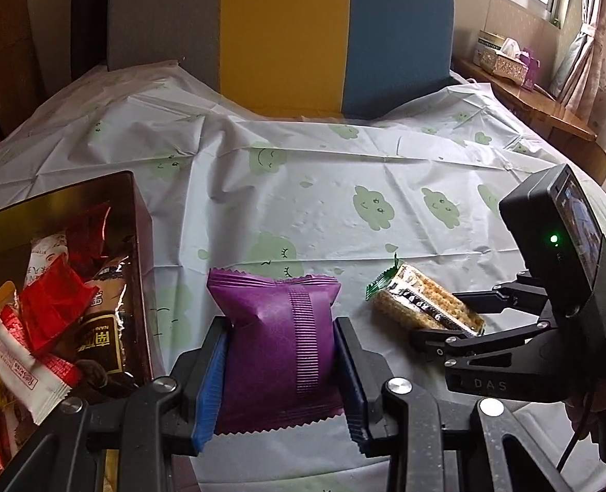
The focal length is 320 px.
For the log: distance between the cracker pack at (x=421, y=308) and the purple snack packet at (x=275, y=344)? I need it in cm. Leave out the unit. 16.4
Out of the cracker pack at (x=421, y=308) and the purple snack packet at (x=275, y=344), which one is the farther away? cracker pack
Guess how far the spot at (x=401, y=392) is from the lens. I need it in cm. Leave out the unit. 7.5
